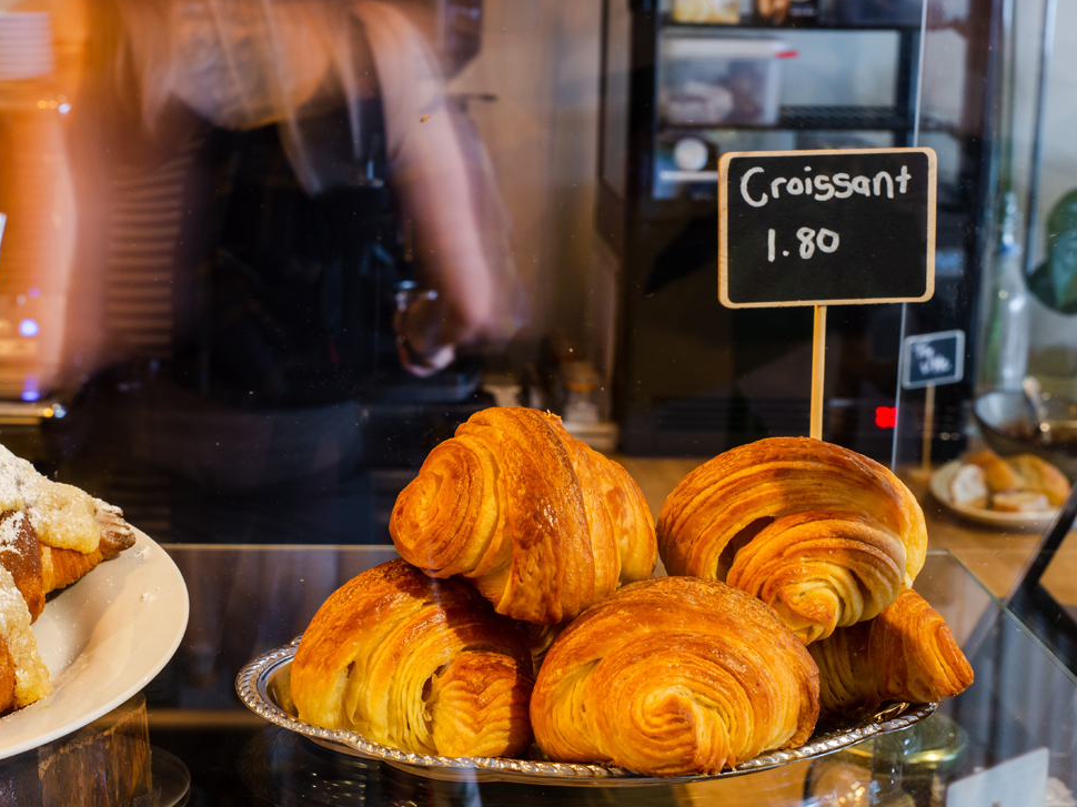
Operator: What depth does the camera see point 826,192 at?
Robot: I'd say 723 millimetres.
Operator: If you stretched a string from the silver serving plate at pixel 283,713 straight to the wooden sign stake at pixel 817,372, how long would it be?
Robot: The distance is about 322 millimetres.
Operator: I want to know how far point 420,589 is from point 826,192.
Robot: I get 283 millimetres.
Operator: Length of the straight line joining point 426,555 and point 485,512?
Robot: Somewhere around 33 millimetres.
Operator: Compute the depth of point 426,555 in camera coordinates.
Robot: Estimated at 645 millimetres.
